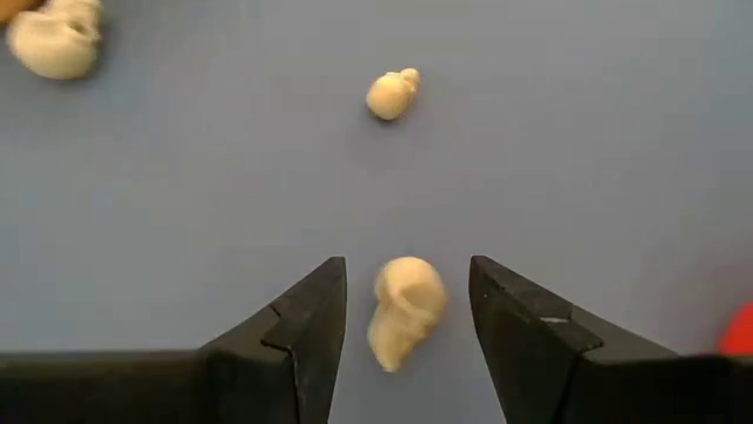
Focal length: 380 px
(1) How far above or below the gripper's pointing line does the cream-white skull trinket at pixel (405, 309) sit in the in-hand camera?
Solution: 1.3 cm down
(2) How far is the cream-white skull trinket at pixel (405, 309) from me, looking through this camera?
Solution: 11.6 cm
